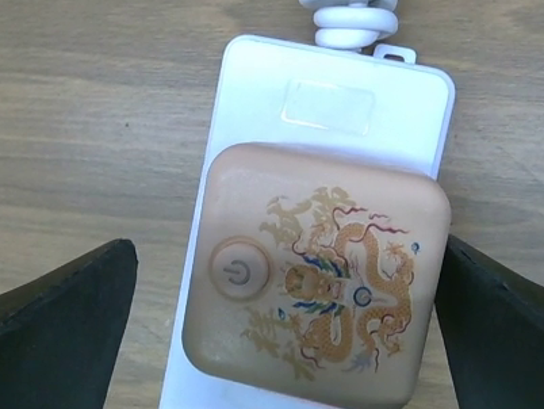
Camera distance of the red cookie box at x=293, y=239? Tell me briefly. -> I can't tell, because I don't see any red cookie box.
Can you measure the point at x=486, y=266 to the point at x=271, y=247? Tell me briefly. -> The point at x=486, y=266 and the point at x=271, y=247 sit about 0.047 m from each other.
